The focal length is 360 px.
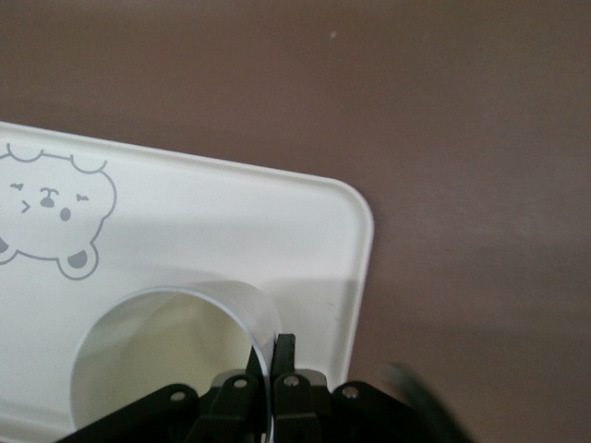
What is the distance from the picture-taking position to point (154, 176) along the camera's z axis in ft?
0.850

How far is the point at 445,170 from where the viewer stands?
0.248 metres

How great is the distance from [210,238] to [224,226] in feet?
0.045

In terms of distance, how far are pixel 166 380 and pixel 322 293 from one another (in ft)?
0.366

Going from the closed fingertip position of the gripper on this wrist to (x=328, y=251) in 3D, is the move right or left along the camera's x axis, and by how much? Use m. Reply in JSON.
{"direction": "right", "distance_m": 0.032}

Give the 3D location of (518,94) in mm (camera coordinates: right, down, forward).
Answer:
(154, -90, 247)

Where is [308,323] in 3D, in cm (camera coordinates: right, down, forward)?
(0.8, 7.0, 24.8)

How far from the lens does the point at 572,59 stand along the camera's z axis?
0.245 m

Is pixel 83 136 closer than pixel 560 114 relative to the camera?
No

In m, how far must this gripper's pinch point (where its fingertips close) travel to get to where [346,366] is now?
0.098

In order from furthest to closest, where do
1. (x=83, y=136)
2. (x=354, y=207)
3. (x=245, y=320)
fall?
(x=83, y=136) > (x=354, y=207) > (x=245, y=320)

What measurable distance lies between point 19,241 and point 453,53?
346 mm

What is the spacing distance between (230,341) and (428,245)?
0.150 m

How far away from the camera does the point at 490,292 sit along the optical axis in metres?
0.243

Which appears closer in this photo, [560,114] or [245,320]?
[245,320]

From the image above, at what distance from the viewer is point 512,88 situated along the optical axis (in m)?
0.247

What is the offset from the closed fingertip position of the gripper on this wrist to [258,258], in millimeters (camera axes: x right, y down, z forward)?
(-17, -34, 88)

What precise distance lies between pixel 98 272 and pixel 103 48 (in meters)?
0.169

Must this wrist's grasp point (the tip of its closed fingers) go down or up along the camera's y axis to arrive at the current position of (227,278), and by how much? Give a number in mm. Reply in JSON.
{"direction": "up", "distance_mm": 21}

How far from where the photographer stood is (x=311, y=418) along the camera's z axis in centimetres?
9.2

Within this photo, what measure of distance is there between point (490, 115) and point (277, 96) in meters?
0.151

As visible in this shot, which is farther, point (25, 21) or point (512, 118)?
point (25, 21)

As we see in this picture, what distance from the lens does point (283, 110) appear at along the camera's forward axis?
25.7 cm

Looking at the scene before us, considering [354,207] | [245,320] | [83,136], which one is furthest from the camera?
[83,136]

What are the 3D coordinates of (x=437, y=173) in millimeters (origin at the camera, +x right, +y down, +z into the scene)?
(97, -35, 249)

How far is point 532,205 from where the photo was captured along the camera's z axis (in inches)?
9.59

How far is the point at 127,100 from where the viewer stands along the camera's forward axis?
0.265 meters
